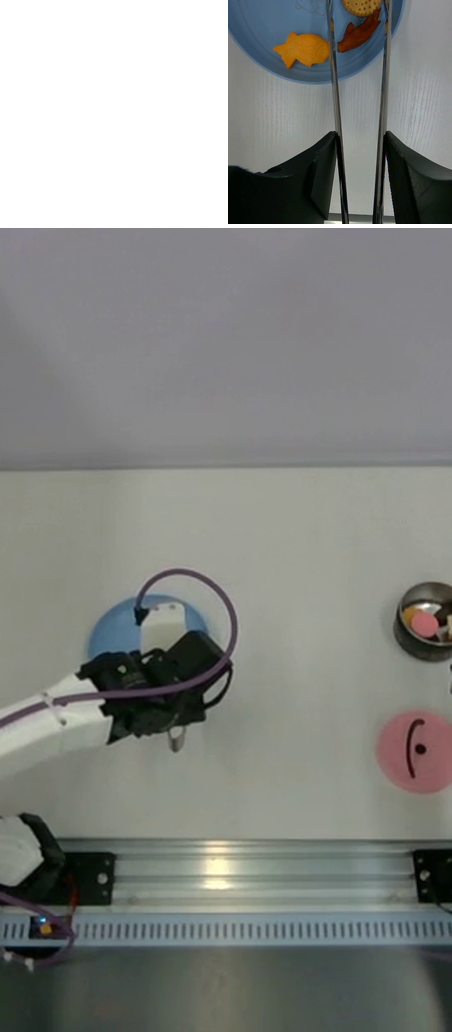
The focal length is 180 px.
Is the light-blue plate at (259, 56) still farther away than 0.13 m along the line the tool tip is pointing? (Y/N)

N

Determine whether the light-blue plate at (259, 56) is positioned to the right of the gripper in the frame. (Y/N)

N

